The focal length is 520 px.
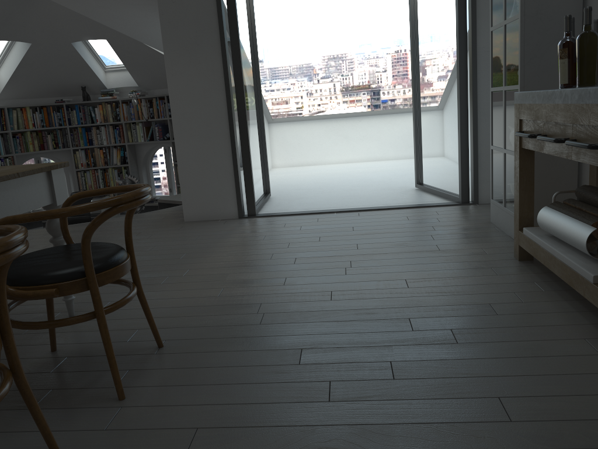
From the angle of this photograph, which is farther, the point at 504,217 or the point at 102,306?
the point at 504,217

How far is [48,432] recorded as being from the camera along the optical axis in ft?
5.04

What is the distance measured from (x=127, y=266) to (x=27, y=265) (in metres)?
0.34

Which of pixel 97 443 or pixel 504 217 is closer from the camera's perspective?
pixel 97 443

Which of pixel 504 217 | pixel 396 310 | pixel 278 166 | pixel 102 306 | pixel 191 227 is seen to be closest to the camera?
pixel 102 306

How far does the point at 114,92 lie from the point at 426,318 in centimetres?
815

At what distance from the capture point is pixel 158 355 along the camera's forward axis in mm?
2178

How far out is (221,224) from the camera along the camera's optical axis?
463 cm

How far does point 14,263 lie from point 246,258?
5.69 feet

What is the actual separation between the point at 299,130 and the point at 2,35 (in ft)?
14.9

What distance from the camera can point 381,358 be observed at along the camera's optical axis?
2.01m

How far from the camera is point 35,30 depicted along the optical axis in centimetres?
761

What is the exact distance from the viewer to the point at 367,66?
2048 centimetres

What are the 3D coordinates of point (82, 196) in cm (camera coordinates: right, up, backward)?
(-91, 5, -218)

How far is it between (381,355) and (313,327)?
0.40 m

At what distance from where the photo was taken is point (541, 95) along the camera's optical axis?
2520mm

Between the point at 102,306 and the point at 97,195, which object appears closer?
the point at 102,306

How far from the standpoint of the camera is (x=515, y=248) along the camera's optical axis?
3.06 metres

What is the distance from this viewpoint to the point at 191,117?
4701 millimetres

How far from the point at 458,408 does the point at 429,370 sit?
0.25m

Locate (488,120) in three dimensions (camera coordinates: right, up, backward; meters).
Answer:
(1.64, 0.77, -4.49)

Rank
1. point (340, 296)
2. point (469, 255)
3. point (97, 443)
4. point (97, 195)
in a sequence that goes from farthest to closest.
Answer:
point (469, 255) > point (340, 296) > point (97, 195) > point (97, 443)

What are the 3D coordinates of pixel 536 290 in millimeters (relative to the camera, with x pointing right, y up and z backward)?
(1169, -403, -2550)
